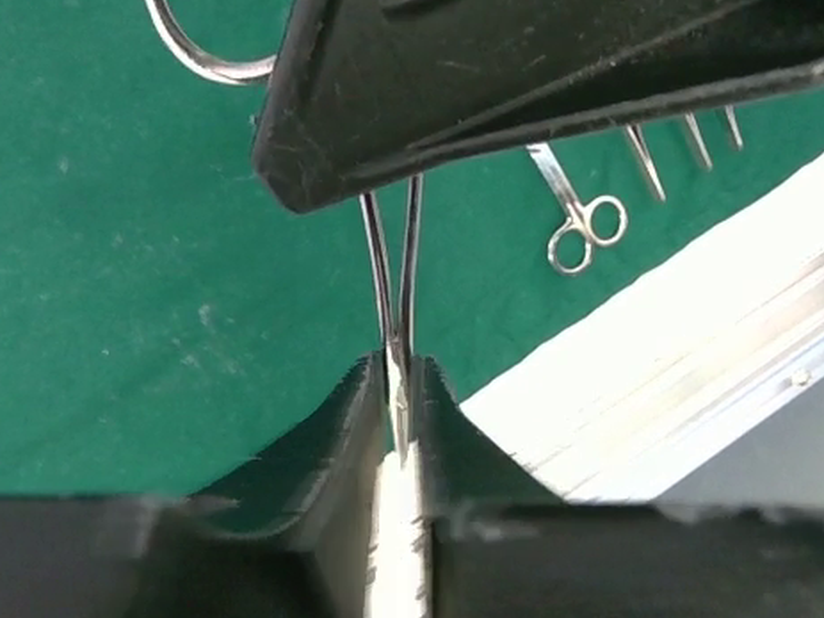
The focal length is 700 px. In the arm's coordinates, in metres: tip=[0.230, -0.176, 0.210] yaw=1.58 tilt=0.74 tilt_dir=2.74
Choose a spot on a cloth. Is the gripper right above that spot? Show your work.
Cloth: at (98, 314)
Going straight down, the gripper lands at: (277, 238)
Gap right in the image ≈ -0.080 m
Gap up in the image ≈ -0.030 m
Image right, in the arm's axes = (cos(yaw), sin(yaw)) = (cos(1.58), sin(1.58)) = (-0.009, 1.000)
Image up, in the arm's axes = (-sin(yaw), cos(yaw)) = (-1.000, -0.009)
Move = gap right * image right + gap up * image up = -0.080 * (-0.009, 1.000) + (-0.030) * (-1.000, -0.009) = (0.031, -0.080) m
New position = tip + move = (0.230, -0.176) + (0.031, -0.080) = (0.261, -0.256) m
Distance to move = sqrt(0.031^2 + (-0.080)^2) = 0.086 m
Lined up (within 0.02 m)? 0.086 >= 0.02, so no
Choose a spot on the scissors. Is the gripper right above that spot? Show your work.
Scissors: at (581, 216)
Going straight down, the gripper lands at: (277, 238)
Gap right in the image ≈ 0.161 m
Gap up in the image ≈ 0.006 m
Image right, in the arm's axes = (cos(yaw), sin(yaw)) = (cos(1.58), sin(1.58)) = (-0.009, 1.000)
Image up, in the arm's axes = (-sin(yaw), cos(yaw)) = (-1.000, -0.009)
Move = gap right * image right + gap up * image up = 0.161 * (-0.009, 1.000) + 0.006 * (-1.000, -0.009) = (-0.007, 0.161) m
New position = tip + move = (0.230, -0.176) + (-0.007, 0.161) = (0.223, -0.015) m
Distance to move = sqrt((-0.007)^2 + 0.161^2) = 0.161 m
Lined up (within 0.02 m)? 0.161 >= 0.02, so no
